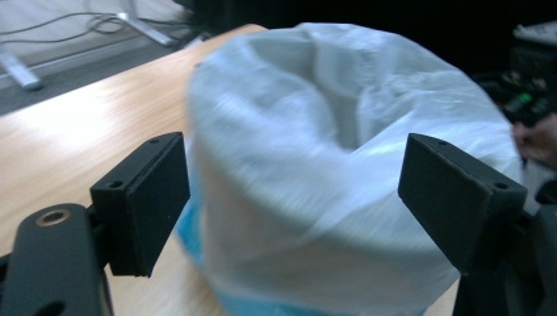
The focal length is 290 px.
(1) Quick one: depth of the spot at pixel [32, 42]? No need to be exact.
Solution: Around 158 cm.
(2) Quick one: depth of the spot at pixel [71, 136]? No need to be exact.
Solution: Around 39 cm.
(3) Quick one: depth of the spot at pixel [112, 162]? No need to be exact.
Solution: Around 37 cm.
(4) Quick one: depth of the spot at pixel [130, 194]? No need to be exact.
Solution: Around 7 cm.
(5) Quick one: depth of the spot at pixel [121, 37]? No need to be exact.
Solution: Around 177 cm.
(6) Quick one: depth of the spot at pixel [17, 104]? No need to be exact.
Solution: Around 126 cm.
